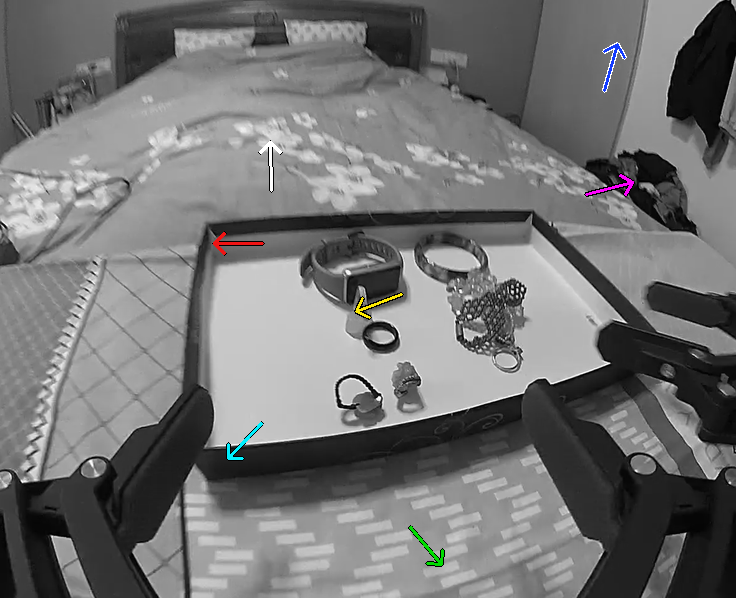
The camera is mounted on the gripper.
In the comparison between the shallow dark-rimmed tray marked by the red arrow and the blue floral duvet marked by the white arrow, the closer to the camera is the shallow dark-rimmed tray.
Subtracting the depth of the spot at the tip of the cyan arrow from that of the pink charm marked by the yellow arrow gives ten centimetres.
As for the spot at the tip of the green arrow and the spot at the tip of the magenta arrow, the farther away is the spot at the tip of the magenta arrow.
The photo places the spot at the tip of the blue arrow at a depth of one hundred thirty-nine centimetres.
